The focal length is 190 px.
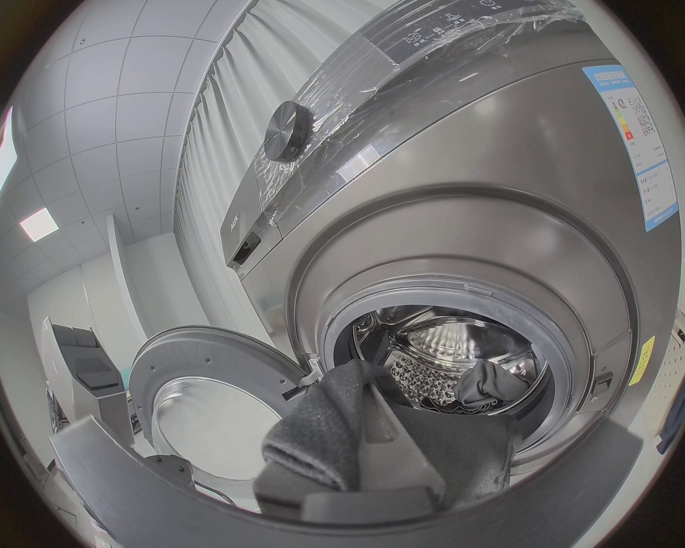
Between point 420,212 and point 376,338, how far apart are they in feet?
1.55

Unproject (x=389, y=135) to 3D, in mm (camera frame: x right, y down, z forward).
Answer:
(32, -95, 107)

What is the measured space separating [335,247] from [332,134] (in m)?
0.10

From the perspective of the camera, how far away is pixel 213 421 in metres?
0.24

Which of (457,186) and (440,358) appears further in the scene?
(440,358)

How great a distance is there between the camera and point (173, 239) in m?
2.99

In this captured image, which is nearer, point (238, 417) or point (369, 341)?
point (238, 417)

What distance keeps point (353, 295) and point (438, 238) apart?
0.332 ft

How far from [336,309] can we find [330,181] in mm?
137

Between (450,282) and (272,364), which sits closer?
(450,282)

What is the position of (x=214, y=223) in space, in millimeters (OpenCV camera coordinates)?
(-1239, -481, 1534)

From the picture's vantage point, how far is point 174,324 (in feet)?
8.40

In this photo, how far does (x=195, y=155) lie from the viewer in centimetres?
148.6

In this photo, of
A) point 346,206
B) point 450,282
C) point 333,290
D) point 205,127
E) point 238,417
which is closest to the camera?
point 450,282

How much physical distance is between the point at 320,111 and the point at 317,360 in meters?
0.34

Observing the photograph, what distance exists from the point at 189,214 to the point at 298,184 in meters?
2.92

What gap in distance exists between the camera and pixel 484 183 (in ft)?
0.29

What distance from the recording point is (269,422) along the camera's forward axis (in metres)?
0.26

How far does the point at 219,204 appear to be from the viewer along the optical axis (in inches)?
53.47

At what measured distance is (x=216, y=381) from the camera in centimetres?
24.8

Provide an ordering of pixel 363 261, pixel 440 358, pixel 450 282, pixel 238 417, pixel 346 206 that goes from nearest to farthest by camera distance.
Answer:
1. pixel 450 282
2. pixel 346 206
3. pixel 363 261
4. pixel 238 417
5. pixel 440 358

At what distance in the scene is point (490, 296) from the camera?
0.11 metres

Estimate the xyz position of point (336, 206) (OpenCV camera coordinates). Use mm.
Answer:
(-5, -58, 155)
